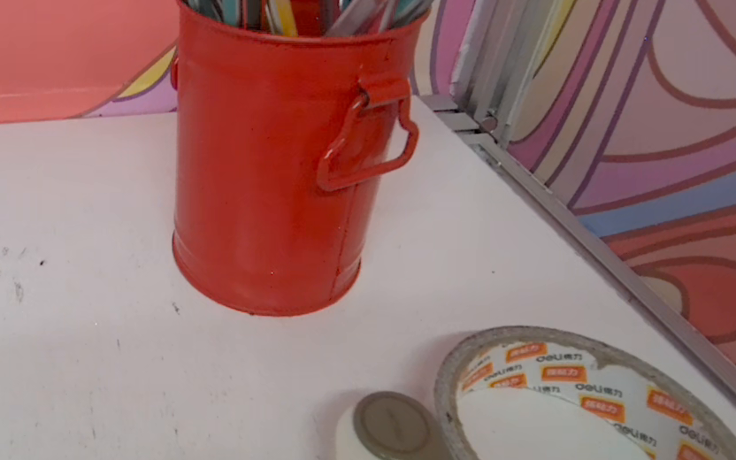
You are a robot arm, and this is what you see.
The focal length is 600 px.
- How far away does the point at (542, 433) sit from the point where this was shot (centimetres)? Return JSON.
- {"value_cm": 24.9}
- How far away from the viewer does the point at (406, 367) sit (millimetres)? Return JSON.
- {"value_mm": 260}
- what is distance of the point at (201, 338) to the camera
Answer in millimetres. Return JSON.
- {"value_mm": 245}
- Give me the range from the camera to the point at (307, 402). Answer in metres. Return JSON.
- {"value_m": 0.235}
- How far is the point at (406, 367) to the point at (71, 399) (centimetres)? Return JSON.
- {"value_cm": 13.6}
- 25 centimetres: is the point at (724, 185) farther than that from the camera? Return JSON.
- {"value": true}
